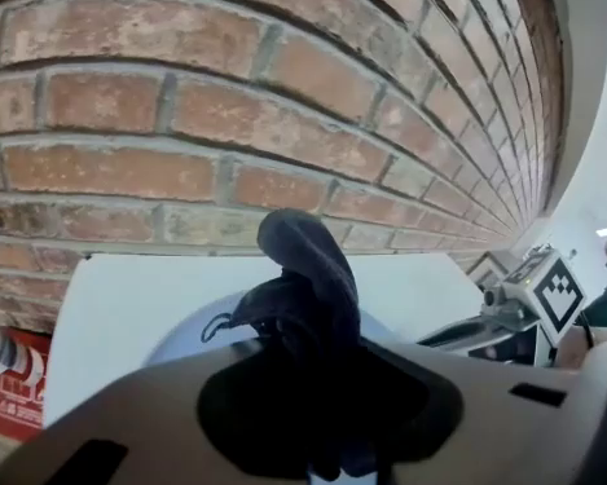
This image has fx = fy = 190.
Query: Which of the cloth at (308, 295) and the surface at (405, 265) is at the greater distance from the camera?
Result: the surface at (405, 265)
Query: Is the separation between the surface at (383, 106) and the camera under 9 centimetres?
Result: no
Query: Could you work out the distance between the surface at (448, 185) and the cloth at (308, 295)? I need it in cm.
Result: 37.6 centimetres
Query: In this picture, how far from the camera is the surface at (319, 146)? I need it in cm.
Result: 18.7 centimetres
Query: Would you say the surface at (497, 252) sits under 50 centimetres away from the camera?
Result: no
